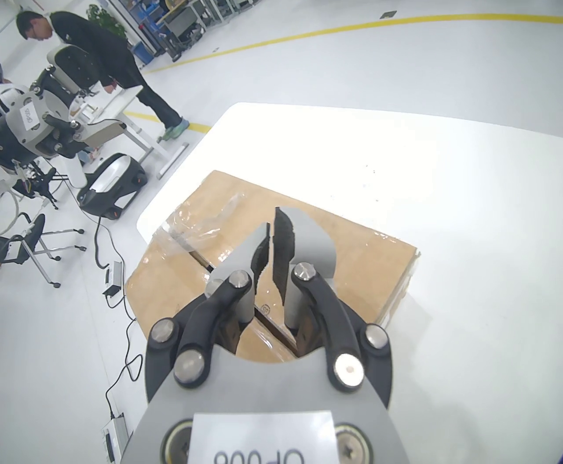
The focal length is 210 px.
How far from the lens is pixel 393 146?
39.4 centimetres

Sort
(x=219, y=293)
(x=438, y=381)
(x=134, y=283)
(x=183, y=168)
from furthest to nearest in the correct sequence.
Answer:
(x=183, y=168)
(x=134, y=283)
(x=438, y=381)
(x=219, y=293)

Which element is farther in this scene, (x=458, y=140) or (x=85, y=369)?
(x=85, y=369)

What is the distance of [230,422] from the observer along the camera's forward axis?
4.6 centimetres

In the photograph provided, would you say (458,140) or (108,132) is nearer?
(108,132)

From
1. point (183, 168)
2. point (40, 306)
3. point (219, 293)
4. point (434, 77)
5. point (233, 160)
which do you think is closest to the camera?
point (219, 293)

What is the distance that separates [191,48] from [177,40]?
355 mm

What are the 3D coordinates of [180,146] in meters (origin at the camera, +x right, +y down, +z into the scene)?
(-1.004, -0.850, 2.280)

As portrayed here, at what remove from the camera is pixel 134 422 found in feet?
3.387

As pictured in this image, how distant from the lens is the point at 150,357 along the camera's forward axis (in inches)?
2.45

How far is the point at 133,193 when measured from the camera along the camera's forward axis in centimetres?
215.8

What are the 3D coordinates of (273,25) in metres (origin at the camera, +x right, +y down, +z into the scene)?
(0.025, -2.710, 2.711)

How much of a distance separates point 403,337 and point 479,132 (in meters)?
0.361

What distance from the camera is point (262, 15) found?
314.8cm

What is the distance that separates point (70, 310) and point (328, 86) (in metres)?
2.847

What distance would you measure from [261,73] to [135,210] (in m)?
1.920

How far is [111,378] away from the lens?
1.227 metres

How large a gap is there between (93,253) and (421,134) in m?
2.630

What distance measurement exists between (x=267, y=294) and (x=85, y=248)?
8.890ft

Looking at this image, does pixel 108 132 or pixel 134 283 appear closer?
pixel 108 132

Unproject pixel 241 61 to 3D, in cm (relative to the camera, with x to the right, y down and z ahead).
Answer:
(-38.3, -207.2, 259.4)

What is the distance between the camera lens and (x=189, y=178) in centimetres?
69.5

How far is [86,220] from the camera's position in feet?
7.872
